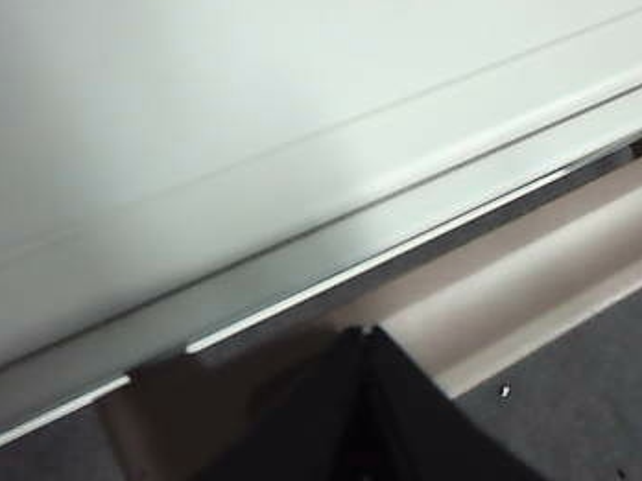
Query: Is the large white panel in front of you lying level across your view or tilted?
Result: It appears tilted, with its edge running diagonally across your view.
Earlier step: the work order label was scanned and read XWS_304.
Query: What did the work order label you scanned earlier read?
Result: It read XWS_304.
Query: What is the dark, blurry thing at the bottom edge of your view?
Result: It is most likely part of your own gripper.
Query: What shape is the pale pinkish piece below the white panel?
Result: It is a long, straight strip.
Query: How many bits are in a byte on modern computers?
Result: Eight bits
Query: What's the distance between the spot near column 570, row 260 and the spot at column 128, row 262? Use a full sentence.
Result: The distance separating the spot near column 570, row 260 and the spot at column 128, row 262 is roughly 7.9 centimetres.
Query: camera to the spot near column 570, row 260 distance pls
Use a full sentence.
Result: The distance from the camera to the spot near column 570, row 260 is 15.1 centimetres.
